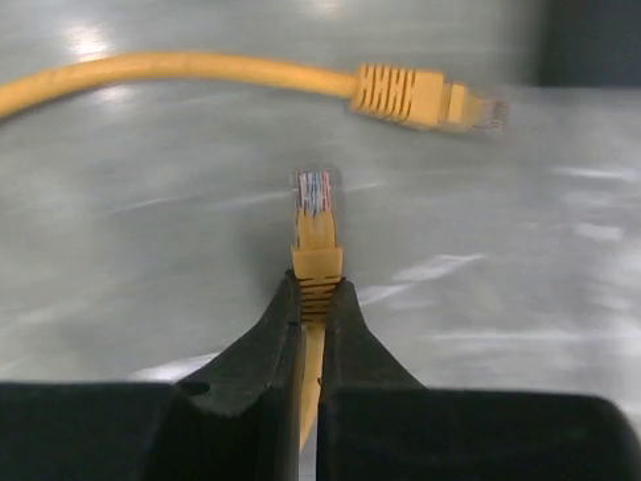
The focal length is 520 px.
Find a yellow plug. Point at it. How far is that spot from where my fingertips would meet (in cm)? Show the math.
Where the fingertips would meet: pixel (317, 293), depth ≈ 14.9 cm
Yellow plug: pixel (419, 99), depth ≈ 13.0 cm
Forward = object depth − fingertip depth = 13.0 − 14.9 = -1.9 cm
Right of the fingertips ≈ 2.6 cm
Down from the fingertips ≈ -5.1 cm
Total distance = √(forward² + right² + down²) = √((-1.9)² + 2.6² + (-5.1)²) = 6.0 cm
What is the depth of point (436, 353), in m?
0.17
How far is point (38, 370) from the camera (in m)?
0.15
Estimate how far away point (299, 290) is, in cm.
13.3
